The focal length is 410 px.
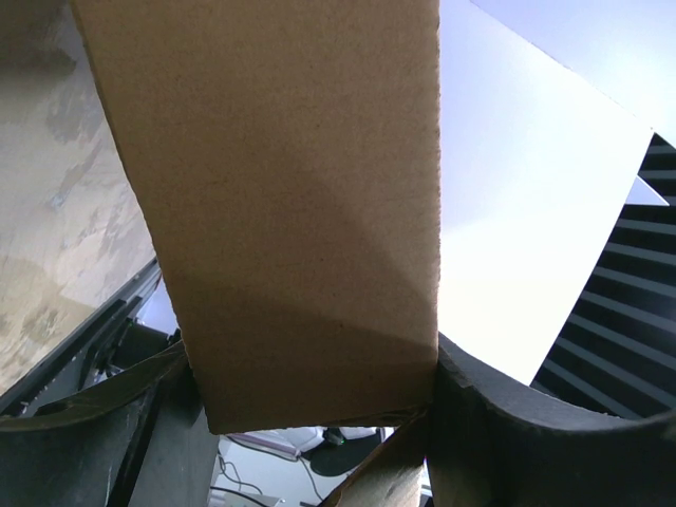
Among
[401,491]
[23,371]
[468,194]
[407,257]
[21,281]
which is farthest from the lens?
[468,194]

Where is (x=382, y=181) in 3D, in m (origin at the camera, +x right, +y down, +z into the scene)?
(0.008, -0.016, 0.087)

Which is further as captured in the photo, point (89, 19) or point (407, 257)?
point (407, 257)

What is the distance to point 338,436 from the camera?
615mm

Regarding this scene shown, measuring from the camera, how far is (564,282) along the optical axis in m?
1.019

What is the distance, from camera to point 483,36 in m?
0.842

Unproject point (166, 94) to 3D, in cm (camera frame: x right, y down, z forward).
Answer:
(-3.4, -3.0, 7.7)

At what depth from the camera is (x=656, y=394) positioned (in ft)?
5.901

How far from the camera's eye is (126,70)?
0.244 ft

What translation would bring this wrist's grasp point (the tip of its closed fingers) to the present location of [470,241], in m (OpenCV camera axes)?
(0.295, -0.060, 0.791)

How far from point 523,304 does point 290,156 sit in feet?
3.400

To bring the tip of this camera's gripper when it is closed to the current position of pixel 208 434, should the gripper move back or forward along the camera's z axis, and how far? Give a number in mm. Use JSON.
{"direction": "back", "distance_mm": 34}

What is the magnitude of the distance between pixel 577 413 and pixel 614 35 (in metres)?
1.008

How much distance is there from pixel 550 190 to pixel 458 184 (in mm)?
234

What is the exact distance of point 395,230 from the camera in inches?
3.60

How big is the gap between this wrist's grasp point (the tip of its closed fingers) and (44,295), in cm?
20.9

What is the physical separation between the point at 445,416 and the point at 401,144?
0.064 m

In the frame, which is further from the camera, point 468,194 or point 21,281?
point 468,194

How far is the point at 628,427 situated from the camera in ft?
0.135

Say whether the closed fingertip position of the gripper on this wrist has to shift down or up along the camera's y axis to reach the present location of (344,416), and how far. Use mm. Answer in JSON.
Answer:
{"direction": "down", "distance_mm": 19}

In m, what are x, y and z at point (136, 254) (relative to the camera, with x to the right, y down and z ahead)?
(-0.253, -0.003, 0.497)

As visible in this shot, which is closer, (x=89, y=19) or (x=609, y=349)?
(x=89, y=19)

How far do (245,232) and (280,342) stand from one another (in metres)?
0.029

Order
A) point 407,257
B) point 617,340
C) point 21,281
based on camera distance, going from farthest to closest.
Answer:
point 617,340
point 21,281
point 407,257

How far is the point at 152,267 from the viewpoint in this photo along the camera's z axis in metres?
0.703

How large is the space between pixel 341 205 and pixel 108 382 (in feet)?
0.205

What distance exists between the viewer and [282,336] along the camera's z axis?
0.100 m
